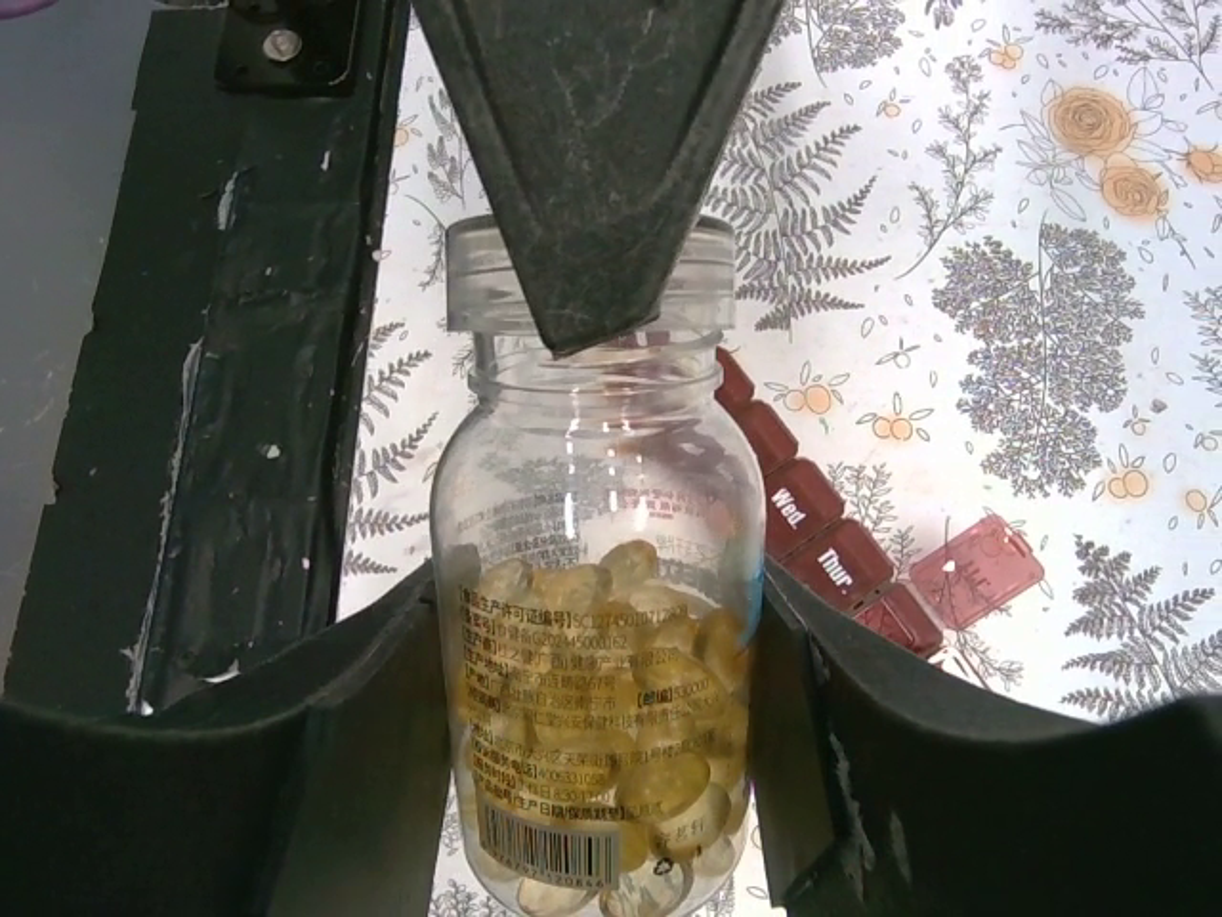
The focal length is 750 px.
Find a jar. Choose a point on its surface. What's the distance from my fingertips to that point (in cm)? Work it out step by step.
Where the fingertips would meet: pixel (604, 563), depth: about 14.9 cm
Jar: pixel (600, 488), depth: about 9.7 cm
Forward = object depth - fingertip depth = 9.7 - 14.9 = -5.2 cm
Right of the fingertips: about 0.0 cm
Down from the fingertips: about -1.6 cm
Total distance = sqrt(forward^2 + right^2 + down^2) = sqrt((-5.2)^2 + 0.0^2 + (-1.6)^2) = 5.4 cm
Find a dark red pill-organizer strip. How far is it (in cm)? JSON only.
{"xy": [986, 564], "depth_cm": 26.4}
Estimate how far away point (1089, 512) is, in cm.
30.0
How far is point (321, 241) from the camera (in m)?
0.350
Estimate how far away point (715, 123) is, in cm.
8.4
